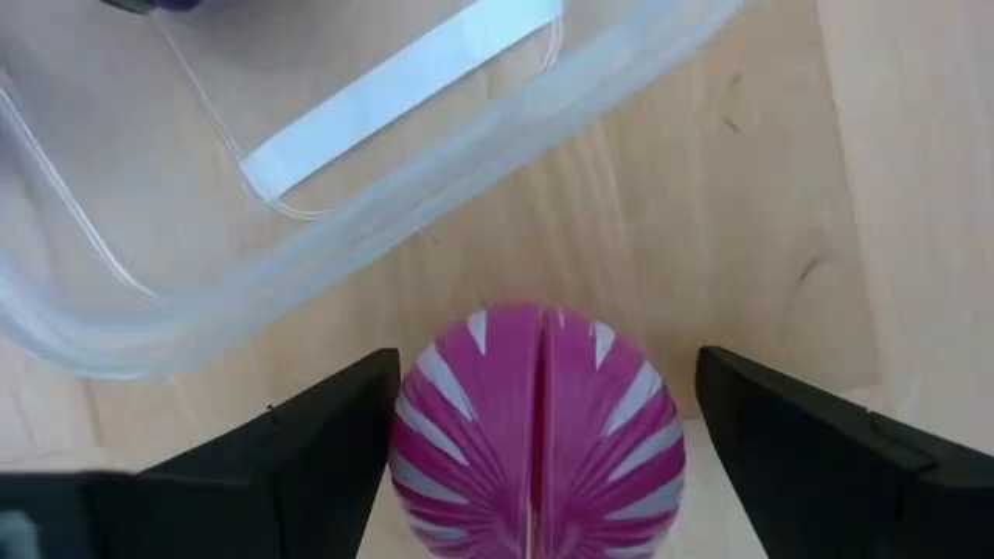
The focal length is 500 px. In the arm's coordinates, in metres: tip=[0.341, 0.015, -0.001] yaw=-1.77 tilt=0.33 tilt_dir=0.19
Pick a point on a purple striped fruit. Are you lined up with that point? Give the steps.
Purple striped fruit: pixel (536, 457)
Spot straight below the gripper: (548, 367)
Error right in the image ≈ -0.001 m
Error up in the image ≈ -0.006 m
Image right, in the arm's axes = (cos(yaw), sin(yaw)) = (cos(-1.77), sin(-1.77)) = (-0.198, -0.980)
Image up, in the arm's axes = (-sin(yaw), cos(yaw)) = (0.980, -0.198)
Move = error right × image right + error up × image up = -0.001 × (-0.198, -0.980) + (-0.006) × (0.980, -0.198) = (-0.006, 0.002) m
Goal = tip + move = (0.341, 0.015) + (-0.006, 0.002) = (0.335, 0.017) m
Distance to move = √((-0.006)² + 0.002²) = 0.006 m
Lined up (within 0.02 m)? 0.006 < 0.02, so yes
